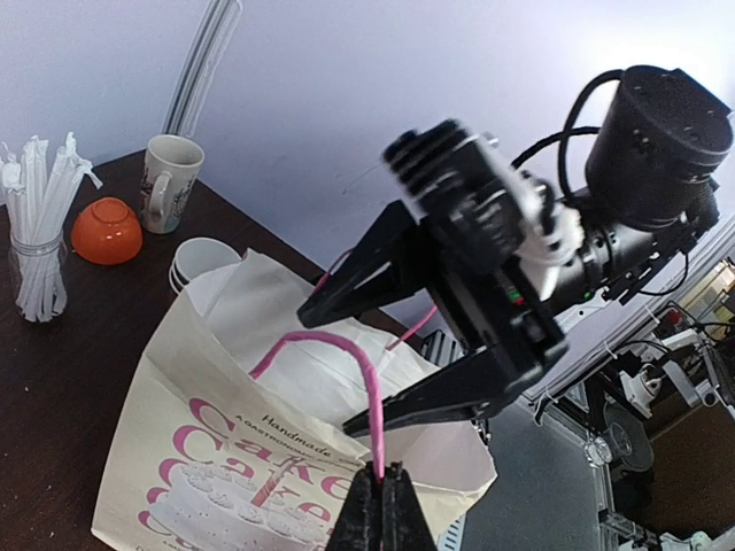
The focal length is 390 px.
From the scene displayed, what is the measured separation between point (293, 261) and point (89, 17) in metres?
0.555

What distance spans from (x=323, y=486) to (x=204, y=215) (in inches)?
23.18

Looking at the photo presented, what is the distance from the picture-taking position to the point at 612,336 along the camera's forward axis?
68.0 cm

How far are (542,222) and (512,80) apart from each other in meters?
0.564

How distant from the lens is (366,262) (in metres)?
0.185

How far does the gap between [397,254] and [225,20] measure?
0.708m

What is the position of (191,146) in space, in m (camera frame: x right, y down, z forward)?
(-0.294, -0.221, 0.530)

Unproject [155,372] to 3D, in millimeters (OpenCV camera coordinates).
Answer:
(-120, 46, 181)

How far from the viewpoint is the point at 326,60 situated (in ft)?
1.969

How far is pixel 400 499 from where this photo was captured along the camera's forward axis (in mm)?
74

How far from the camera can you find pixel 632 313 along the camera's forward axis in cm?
65.2

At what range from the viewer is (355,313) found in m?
0.215

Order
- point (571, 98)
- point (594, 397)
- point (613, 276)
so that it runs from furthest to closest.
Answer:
point (594, 397) > point (571, 98) > point (613, 276)

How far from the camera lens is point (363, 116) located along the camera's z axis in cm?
63.5

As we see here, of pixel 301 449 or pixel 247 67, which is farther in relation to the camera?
pixel 247 67

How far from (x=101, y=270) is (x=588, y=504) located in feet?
3.242

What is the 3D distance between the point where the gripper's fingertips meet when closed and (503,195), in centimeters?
8.3

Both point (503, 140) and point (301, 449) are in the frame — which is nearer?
point (301, 449)

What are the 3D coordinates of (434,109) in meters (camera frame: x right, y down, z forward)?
(0.095, -0.299, 0.599)

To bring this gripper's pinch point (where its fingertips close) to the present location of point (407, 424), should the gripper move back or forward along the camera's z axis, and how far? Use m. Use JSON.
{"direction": "forward", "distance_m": 0.082}

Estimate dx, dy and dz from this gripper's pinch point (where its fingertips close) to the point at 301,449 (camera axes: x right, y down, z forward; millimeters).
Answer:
(-40, 29, 87)

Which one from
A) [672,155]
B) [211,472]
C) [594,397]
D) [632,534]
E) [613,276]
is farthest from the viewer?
[594,397]

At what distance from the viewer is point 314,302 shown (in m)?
0.192

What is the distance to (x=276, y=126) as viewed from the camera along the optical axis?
0.681 m

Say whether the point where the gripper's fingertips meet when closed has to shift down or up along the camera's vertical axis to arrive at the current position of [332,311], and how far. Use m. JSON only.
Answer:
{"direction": "up", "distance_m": 0.039}

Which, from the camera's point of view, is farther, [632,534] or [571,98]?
[632,534]

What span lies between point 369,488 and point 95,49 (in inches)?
26.93
